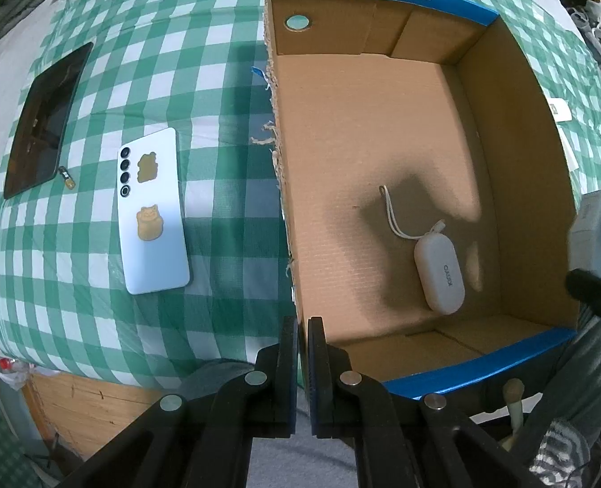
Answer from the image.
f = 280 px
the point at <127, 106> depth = 24 centimetres
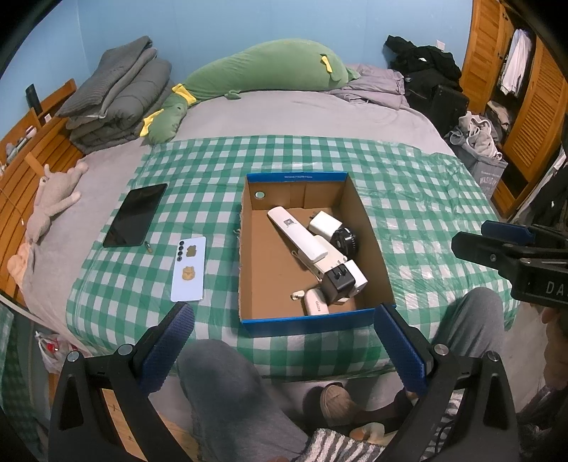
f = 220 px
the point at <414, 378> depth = 6 centimetres
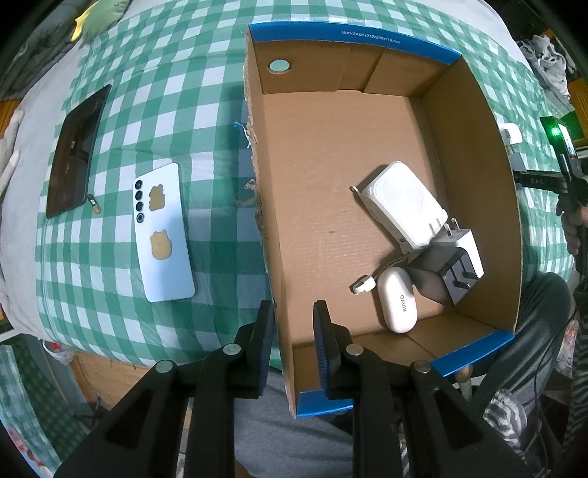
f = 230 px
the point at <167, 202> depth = 24 centimetres
